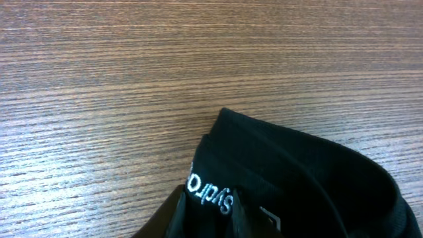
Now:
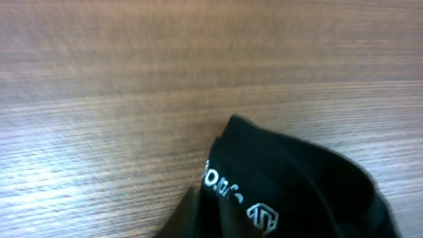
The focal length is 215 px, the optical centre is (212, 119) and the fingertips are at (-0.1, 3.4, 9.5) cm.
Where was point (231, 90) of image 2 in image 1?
[227, 80]
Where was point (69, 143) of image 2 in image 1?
[33, 140]
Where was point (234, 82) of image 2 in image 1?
[231, 70]
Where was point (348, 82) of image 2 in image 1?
[358, 71]
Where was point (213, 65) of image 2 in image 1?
[206, 51]
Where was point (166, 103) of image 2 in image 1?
[152, 94]
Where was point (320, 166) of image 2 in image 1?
[329, 166]
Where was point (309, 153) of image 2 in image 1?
[316, 151]
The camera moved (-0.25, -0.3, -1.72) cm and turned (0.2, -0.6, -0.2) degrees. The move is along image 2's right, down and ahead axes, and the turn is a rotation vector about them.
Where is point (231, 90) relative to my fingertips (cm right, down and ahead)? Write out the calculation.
Same point in image 1: (227, 80)
Lens distortion: small
Corrected for the turn = (227, 80) rotated by (-0.2, 0.6, 0.2) degrees = (229, 81)
Disparity in y = 81 - 90 = -9 px, too small to triangulate
Depth ≈ 13.5 cm
Right of the camera = (x - centre x) · depth / focal length = (231 - 212) · 13.5 / 215 = 1.2 cm
Down from the camera = (y - centre y) · depth / focal length = (90 - 119) · 13.5 / 215 = -1.8 cm
From the fingertips = (right, down, depth) - fingertips = (1.2, -1.8, 13.5) - (-0.1, 3.4, 9.5) = (1.3, -5.2, 4.0) cm
If I closed now, would that point be between the fingertips? no
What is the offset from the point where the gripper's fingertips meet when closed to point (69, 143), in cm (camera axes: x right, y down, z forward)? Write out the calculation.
Same point in image 1: (33, 140)
Lens distortion: small
Corrected for the turn = (33, 140) rotated by (-0.2, 0.6, 0.2) degrees = (37, 140)
Disparity in x = 37 - 69 = -32 px
Pixels from centre = 37 - 212 = -175 px
Depth = (focal length · move right - pixels from centre · move ahead) / disparity = (215 · (-0.25) - (-175) · (-1.72)) / (-32) = (-53.75 - 301) / (-32) = -354.75 / (-32) = 11.1 cm
Right of the camera = (x - centre x) · depth / focal length = (69 - 212) · 11.1 / 215 = -7.4 cm
Down from the camera = (y - centre y) · depth / focal length = (143 - 119) · 11.1 / 215 = 1.2 cm
From the fingertips = (right, down, depth) - fingertips = (-7.4, 1.2, 11.1) - (-0.1, 3.4, 9.5) = (-7.3, -2.2, 1.6) cm
If I closed now, would that point be between the fingertips? no
